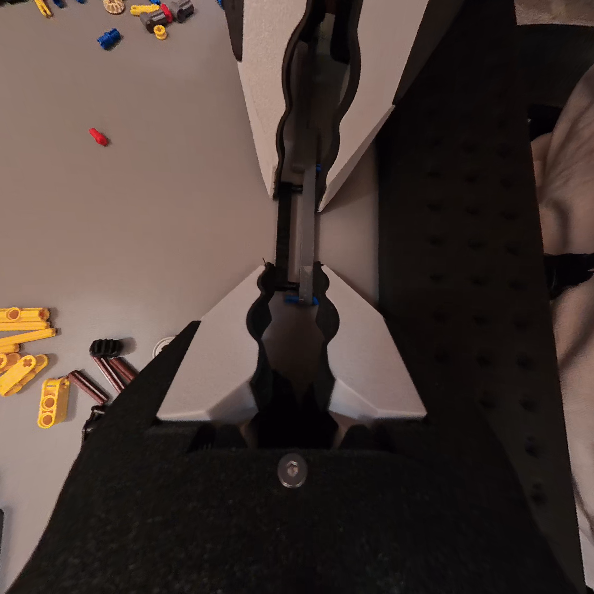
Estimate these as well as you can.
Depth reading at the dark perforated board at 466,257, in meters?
About 0.14 m.
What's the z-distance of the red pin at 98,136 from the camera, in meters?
About 0.15 m.
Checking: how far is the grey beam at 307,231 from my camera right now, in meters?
About 0.15 m.
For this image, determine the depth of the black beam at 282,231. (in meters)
About 0.16 m.
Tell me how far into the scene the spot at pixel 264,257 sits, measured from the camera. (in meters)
About 0.15 m.
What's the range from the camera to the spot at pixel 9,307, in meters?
About 0.14 m.
